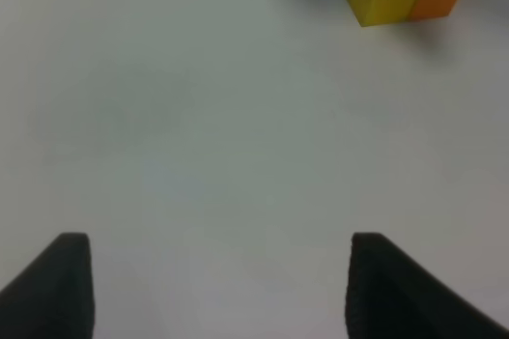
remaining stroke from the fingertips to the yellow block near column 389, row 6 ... 35.3 cm
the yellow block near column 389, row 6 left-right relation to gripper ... Right
